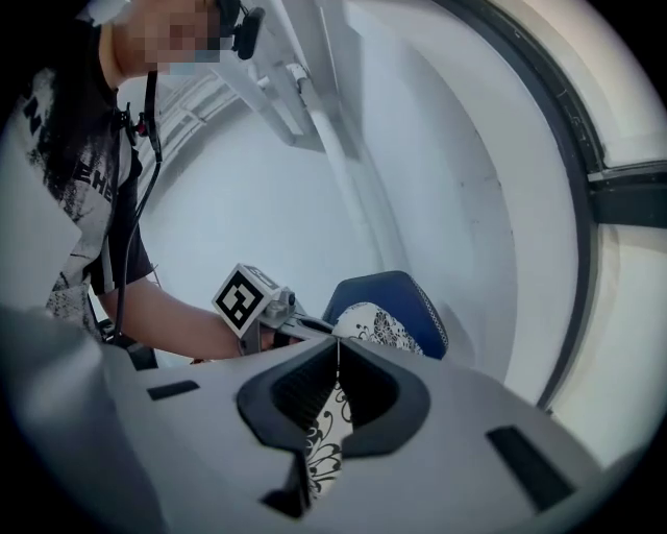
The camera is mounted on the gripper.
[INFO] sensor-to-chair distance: 443mm
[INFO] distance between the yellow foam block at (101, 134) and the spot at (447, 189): Not in this picture
